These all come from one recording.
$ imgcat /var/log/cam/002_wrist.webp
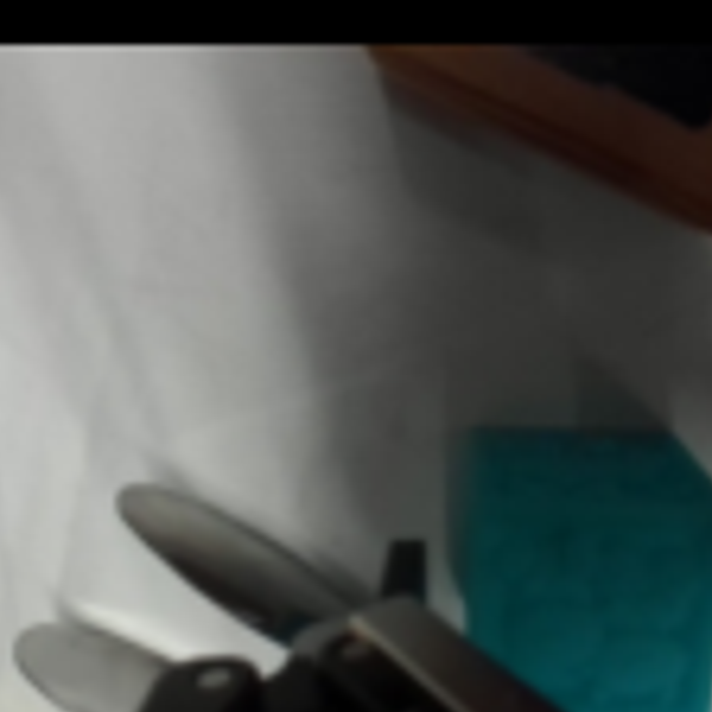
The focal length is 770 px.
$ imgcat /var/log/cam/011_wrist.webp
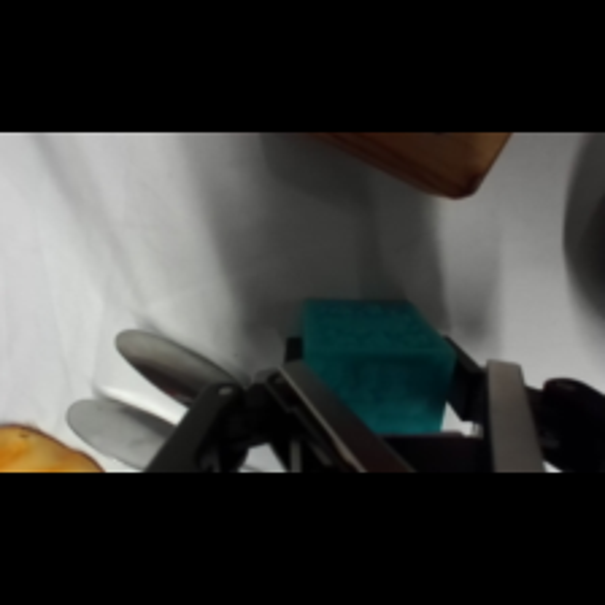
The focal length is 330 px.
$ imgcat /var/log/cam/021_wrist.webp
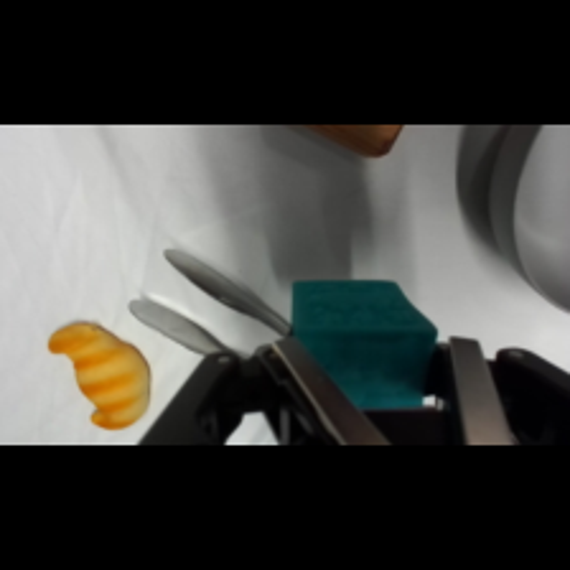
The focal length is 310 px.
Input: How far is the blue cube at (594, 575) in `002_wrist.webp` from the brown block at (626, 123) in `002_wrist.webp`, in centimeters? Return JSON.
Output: {"result_cm": 9.2}
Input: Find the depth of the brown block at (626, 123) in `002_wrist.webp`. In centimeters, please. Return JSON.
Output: {"result_cm": 15.0}
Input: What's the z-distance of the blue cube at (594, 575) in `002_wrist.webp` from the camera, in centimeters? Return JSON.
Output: {"result_cm": 15.5}
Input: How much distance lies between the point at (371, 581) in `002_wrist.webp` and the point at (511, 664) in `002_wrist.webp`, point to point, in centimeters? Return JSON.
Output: {"result_cm": 6.2}
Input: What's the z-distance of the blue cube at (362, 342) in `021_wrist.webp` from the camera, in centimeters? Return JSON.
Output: {"result_cm": 11.9}
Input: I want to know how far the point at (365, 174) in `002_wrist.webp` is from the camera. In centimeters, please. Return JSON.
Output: {"result_cm": 19.6}
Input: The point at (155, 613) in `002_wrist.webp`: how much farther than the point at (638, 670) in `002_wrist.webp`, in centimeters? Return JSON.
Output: {"result_cm": 6.9}
